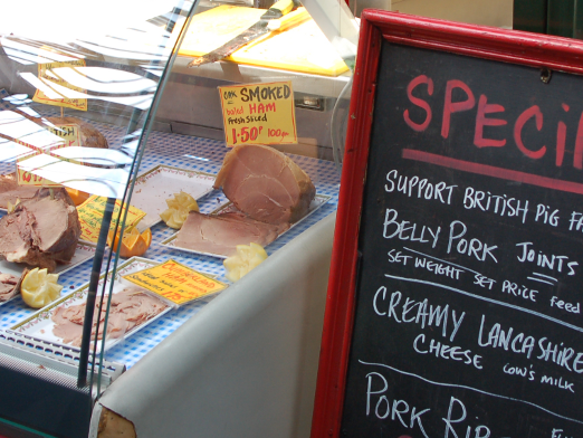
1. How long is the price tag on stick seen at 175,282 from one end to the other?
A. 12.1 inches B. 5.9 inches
B
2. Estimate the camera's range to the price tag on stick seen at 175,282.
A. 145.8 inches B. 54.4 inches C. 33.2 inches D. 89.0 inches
B
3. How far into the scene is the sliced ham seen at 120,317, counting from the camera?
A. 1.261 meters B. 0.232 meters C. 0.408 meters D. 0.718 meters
A
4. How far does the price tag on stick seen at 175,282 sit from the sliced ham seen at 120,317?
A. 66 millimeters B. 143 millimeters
B
